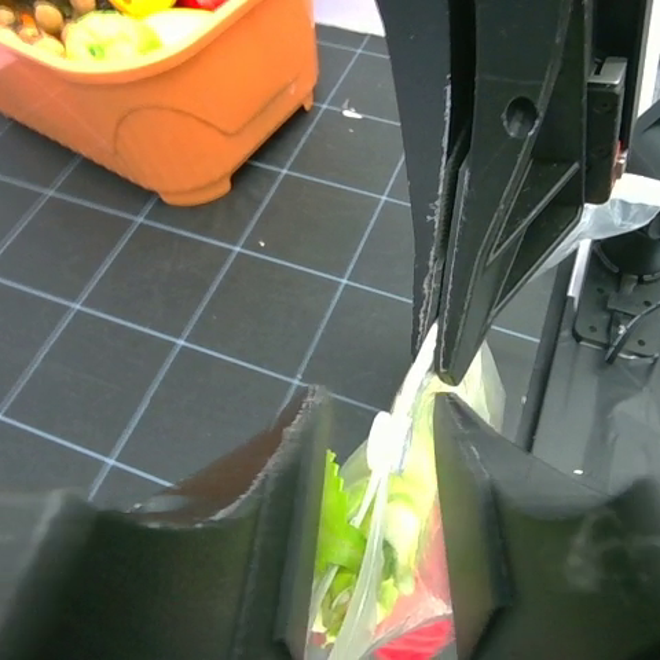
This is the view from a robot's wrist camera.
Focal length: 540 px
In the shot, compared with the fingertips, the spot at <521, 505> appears lower.
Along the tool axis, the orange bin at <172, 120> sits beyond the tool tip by 324 mm.
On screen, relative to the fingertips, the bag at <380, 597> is lower.
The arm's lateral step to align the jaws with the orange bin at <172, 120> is 169 mm left.
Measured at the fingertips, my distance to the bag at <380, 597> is 57 mm.
